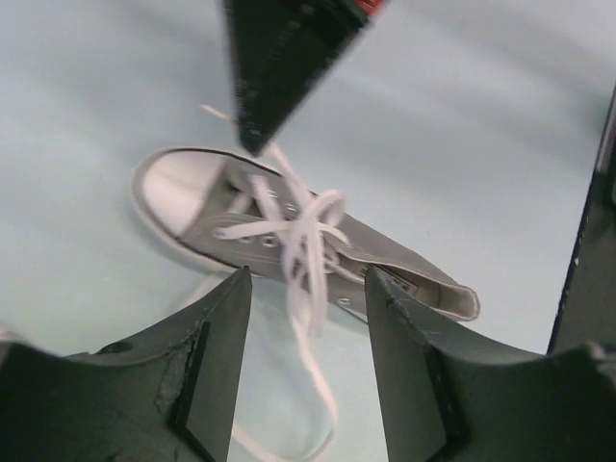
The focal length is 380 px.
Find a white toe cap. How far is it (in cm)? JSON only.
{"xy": [178, 182], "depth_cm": 26.6}
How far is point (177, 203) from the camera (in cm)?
26.3
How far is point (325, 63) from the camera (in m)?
0.177
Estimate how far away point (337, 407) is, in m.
0.293
